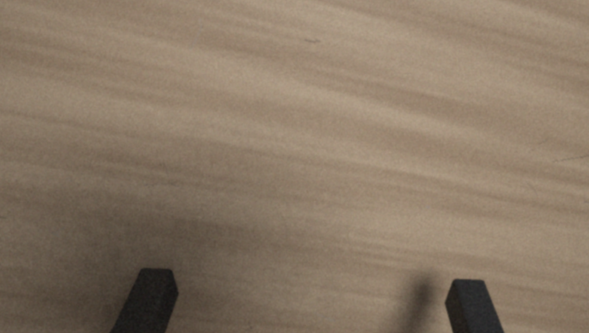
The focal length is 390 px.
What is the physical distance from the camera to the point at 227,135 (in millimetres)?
118

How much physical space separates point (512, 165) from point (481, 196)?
14mm

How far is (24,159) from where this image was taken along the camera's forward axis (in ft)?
0.384

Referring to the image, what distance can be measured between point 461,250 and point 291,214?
2.32 inches

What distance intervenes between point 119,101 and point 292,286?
77 mm

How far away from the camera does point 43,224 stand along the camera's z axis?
0.121 metres

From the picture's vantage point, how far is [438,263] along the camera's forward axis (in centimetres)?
13.1

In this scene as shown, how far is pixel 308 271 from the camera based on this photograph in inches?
5.07

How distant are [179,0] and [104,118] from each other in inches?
1.56

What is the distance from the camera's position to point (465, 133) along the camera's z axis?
122 mm

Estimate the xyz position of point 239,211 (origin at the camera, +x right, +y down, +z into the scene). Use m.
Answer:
(-0.017, 0.014, 0.123)

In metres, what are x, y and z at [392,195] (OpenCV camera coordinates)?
(0.032, 0.009, 0.125)

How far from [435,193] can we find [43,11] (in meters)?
0.125

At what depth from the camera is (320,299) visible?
0.131m

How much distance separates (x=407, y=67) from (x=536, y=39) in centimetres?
4.2

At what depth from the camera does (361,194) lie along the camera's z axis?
124mm

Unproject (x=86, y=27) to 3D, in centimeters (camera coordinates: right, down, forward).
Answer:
(-5.7, -3.8, 11.0)

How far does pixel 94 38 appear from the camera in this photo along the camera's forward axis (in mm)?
111
